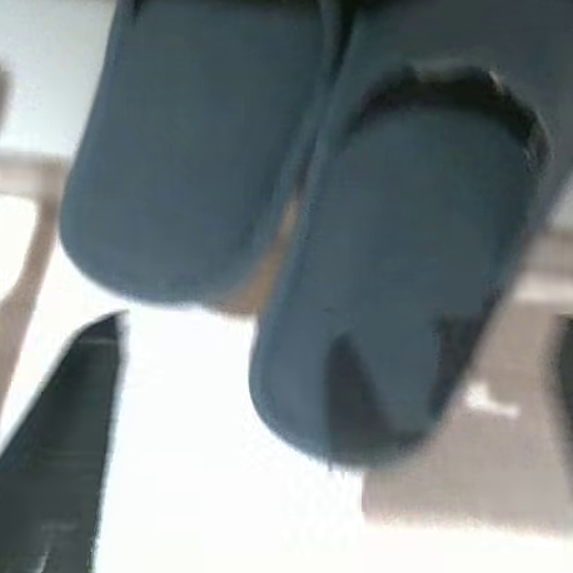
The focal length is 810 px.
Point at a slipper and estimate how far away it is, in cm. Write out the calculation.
Position in the image: (501, 21)
Edge pixels: (325, 113), (550, 210)
Span in the image = √((550 - 325)² + (210 - 113)²) = 245 px
Real span ≈ 9.0 cm
Depth = focal length · real span / span in the image = 810 · 9.0 / 245 = 29.8 cm
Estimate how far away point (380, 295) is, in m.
0.288
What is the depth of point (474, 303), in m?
0.288
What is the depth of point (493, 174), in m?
0.286
